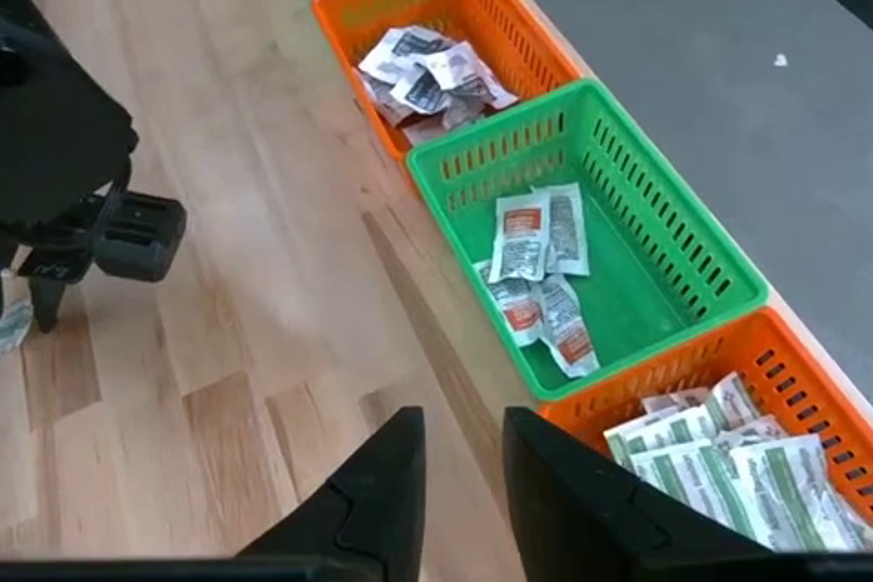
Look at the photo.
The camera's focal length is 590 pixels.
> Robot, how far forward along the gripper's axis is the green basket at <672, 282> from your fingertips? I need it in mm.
198 millimetres
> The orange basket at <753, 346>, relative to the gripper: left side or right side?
Right
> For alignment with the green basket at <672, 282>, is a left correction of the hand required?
No
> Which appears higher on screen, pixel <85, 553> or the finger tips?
The finger tips
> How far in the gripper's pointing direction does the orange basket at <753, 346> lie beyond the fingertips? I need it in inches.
5.7 inches
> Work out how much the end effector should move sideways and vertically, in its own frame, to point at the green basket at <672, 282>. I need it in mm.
122 millimetres right / 30 millimetres down
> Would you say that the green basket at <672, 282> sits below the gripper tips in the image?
No
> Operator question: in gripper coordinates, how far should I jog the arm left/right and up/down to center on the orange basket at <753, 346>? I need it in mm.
139 millimetres right / 43 millimetres down
